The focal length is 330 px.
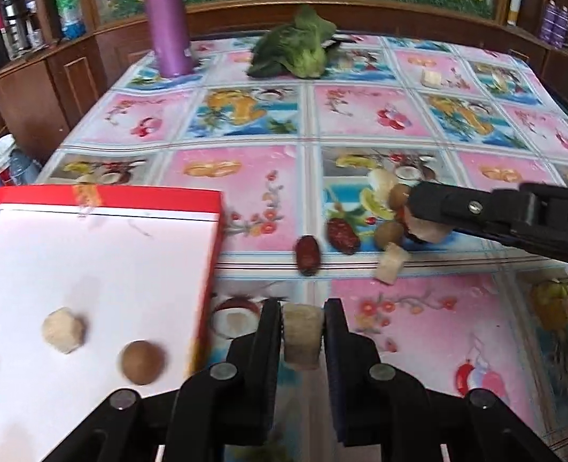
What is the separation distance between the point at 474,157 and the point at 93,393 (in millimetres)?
387

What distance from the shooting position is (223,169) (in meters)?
0.294

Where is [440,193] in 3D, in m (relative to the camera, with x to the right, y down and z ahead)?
(0.072, -0.017, 0.140)

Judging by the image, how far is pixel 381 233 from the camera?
0.710 feet

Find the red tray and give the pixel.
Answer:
(196, 282)

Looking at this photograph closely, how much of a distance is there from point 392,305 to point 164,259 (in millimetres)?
158

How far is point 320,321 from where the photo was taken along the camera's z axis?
0.113 meters

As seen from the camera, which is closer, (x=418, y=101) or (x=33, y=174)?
(x=418, y=101)

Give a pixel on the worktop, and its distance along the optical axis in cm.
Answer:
(357, 121), 34.5 cm

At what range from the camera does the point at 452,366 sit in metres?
0.166

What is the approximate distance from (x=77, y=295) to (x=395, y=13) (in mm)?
1366

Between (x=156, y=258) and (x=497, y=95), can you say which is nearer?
(x=156, y=258)

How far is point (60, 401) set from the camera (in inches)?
5.72

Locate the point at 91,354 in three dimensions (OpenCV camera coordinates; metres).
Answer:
(-0.121, 0.077, 0.170)

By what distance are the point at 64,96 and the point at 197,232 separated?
1.399 m

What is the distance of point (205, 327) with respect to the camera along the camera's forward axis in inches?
7.24

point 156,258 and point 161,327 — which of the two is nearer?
point 161,327

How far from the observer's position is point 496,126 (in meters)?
0.348

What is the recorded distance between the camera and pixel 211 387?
0.240 feet
